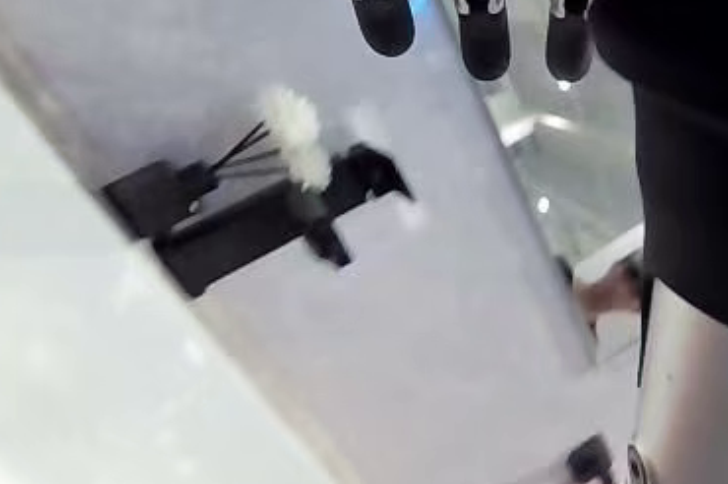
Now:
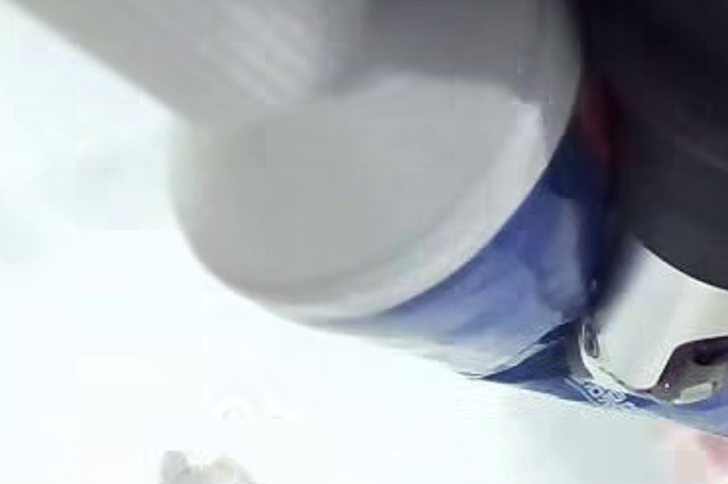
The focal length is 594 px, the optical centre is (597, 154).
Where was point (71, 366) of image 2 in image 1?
out of view
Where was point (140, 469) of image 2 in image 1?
out of view
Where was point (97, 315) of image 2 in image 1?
out of view
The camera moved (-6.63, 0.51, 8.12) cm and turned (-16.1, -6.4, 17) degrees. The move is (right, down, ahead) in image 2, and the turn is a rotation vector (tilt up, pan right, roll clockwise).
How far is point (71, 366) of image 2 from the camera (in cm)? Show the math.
Same point in image 1: out of view, so can't triangulate
Depth by eye ≈ 26.9 cm
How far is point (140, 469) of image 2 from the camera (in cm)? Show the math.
Same point in image 1: out of view, so can't triangulate
Depth by eye ≈ 27.5 cm
